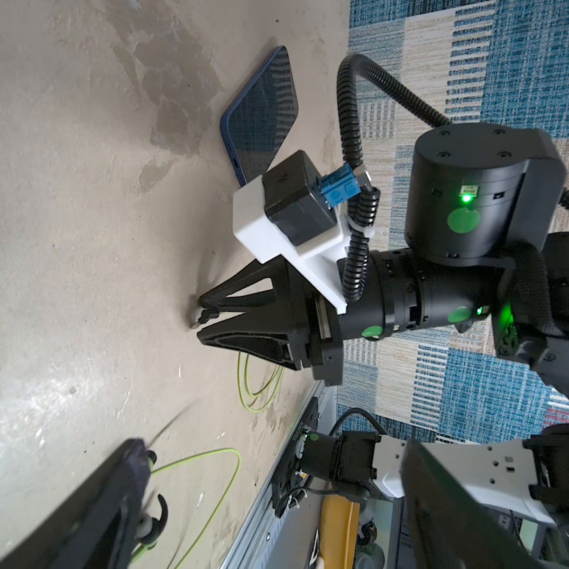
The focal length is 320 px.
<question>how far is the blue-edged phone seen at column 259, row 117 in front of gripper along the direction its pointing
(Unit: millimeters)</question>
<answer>259 mm along the approach axis.</answer>
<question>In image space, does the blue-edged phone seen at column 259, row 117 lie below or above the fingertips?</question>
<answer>In the 2D image, the blue-edged phone seen at column 259, row 117 is above the fingertips.</answer>
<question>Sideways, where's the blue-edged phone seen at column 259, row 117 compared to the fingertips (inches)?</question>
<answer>0.8 in left to line up with the blue-edged phone seen at column 259, row 117.</answer>
